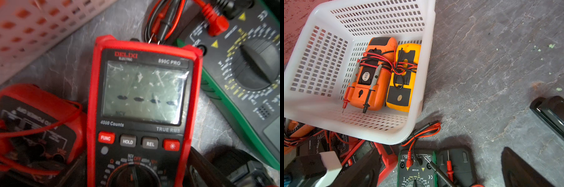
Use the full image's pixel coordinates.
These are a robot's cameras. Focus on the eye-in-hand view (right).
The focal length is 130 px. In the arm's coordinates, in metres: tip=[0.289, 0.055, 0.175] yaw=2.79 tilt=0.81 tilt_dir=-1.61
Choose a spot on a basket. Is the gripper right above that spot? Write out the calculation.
Basket: at (428, 32)
Spot straight below the gripper: (465, 137)
Error right in the image ≈ -0.036 m
Error up in the image ≈ 0.151 m
Image right, in the arm's axes = (cos(yaw), sin(yaw)) = (cos(2.79), sin(2.79)) = (-0.939, 0.344)
Image up, in the arm's axes = (-sin(yaw), cos(yaw)) = (-0.344, -0.939)
Move = error right × image right + error up × image up = -0.036 × (-0.939, 0.344) + 0.151 × (-0.344, -0.939) = (-0.018, -0.154) m
New position = tip + move = (0.289, 0.055) + (-0.018, -0.154) = (0.271, -0.099) m
Distance to move = √((-0.018)² + (-0.154)²) = 0.155 m
Lined up (within 0.02 m)? 0.155 ≥ 0.02, so no
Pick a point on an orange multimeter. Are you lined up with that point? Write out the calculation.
Orange multimeter: at (372, 75)
Spot straight below the gripper: (465, 137)
Error right in the image ≈ -0.187 m
Error up in the image ≈ 0.118 m
Image right, in the arm's axes = (cos(yaw), sin(yaw)) = (cos(2.79), sin(2.79)) = (-0.939, 0.344)
Image up, in the arm's axes = (-sin(yaw), cos(yaw)) = (-0.344, -0.939)
Move = error right × image right + error up × image up = -0.187 × (-0.939, 0.344) + 0.118 × (-0.344, -0.939) = (0.135, -0.175) m
New position = tip + move = (0.289, 0.055) + (0.135, -0.175) = (0.424, -0.120) m
Distance to move = √(0.135² + (-0.175)²) = 0.221 m
Lined up (within 0.02 m)? 0.221 ≥ 0.02, so no
